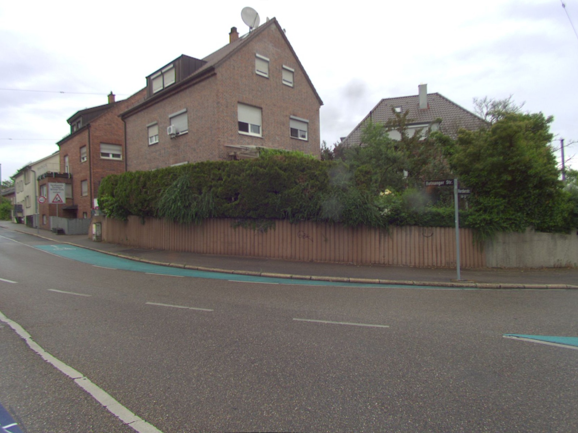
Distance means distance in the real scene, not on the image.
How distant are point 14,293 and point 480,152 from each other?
15.0m

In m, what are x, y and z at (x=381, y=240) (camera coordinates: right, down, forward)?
(3.61, 0.91, 14.46)

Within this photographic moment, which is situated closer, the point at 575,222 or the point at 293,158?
the point at 293,158

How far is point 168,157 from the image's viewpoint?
68.6ft

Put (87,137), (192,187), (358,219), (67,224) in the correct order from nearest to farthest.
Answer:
(358,219) < (192,187) < (67,224) < (87,137)

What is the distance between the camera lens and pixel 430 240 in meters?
14.6

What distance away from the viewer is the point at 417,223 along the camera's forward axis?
14583 millimetres

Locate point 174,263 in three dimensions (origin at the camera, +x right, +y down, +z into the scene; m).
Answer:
(-4.31, 1.73, 13.31)

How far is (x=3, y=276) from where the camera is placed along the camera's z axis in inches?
380

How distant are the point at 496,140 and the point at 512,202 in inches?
106

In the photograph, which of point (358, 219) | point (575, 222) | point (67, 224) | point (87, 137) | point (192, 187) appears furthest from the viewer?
point (87, 137)

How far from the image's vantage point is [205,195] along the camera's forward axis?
15.0 m

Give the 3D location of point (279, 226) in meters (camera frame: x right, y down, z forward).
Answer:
(-0.42, 0.41, 14.86)

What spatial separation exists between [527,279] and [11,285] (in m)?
14.7

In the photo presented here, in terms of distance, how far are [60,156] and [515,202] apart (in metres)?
37.8

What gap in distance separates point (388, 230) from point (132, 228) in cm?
1287

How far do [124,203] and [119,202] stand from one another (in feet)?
1.63

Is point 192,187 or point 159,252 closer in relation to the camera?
point 192,187

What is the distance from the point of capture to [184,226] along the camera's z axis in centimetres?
1624

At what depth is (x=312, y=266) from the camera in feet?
43.5

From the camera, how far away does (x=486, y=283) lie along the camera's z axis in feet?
33.9

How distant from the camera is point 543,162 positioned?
13611 mm

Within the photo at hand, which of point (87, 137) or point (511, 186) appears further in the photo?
point (87, 137)
